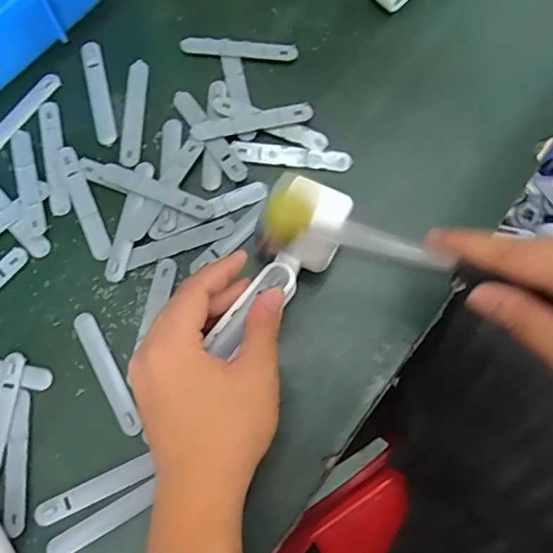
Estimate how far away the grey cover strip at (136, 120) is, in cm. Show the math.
Edge pixels: (139, 59), (128, 167)
Physical size: about 8.8 cm
Size in pixels = sqrt((139 - 128)^2 + (167 - 59)^2) = 109 px
Focal length: about 550 px
Depth = focal length * physical size / size in pixels = 550 * 8.8 / 109 = 44.4 cm
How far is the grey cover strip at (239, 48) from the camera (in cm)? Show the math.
Edge pixels: (179, 44), (298, 53)
Physical size: about 9.9 cm
Size in pixels = sqrt((298 - 179)^2 + (53 - 44)^2) = 119 px
Depth = focal length * physical size / size in pixels = 550 * 9.9 / 119 = 45.8 cm
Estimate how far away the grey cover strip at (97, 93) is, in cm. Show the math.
Edge pixels: (89, 42), (109, 147)
Physical size: about 8.7 cm
Size in pixels = sqrt((109 - 89)^2 + (147 - 42)^2) = 107 px
Depth = focal length * physical size / size in pixels = 550 * 8.7 / 107 = 44.7 cm
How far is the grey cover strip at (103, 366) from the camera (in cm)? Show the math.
Edge pixels: (79, 313), (137, 435)
Physical size: about 9.7 cm
Size in pixels = sqrt((137 - 79)^2 + (435 - 313)^2) = 135 px
Depth = focal length * physical size / size in pixels = 550 * 9.7 / 135 = 39.5 cm
